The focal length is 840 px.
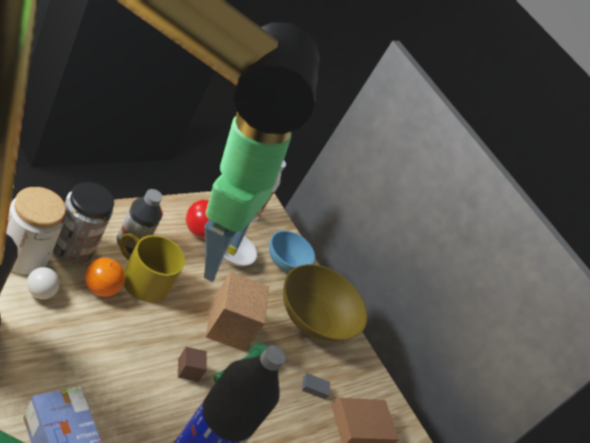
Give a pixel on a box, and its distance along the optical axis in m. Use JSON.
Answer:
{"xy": [364, 421], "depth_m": 1.502}

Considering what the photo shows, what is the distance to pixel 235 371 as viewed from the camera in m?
1.154

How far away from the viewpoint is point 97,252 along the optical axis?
152.6cm

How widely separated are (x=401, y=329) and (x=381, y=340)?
68mm

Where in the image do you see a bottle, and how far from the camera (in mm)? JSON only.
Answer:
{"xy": [237, 401], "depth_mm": 1140}

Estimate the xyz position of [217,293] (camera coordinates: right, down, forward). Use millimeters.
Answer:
(-145, 134, 1552)

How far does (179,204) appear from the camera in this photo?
67.45 inches

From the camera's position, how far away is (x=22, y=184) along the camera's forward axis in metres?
2.741

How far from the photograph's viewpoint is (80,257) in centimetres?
146.6

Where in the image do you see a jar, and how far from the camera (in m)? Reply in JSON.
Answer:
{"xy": [84, 222], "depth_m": 1.405}

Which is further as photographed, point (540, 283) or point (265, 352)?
point (540, 283)

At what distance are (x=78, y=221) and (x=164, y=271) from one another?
217 mm

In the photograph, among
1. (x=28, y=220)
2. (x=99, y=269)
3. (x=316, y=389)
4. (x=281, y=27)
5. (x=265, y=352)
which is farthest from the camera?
(x=316, y=389)

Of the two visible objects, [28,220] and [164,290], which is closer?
[28,220]

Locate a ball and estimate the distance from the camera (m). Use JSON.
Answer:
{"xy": [42, 283], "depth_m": 1.365}

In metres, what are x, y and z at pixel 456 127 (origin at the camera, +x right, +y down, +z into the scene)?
(0.308, -0.178, 1.607)

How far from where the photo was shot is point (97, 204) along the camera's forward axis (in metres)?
1.413

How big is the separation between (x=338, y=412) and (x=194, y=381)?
0.270 m

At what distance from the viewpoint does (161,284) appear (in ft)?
4.829

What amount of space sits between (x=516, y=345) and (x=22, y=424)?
34.34 inches

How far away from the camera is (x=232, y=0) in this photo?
2.674m
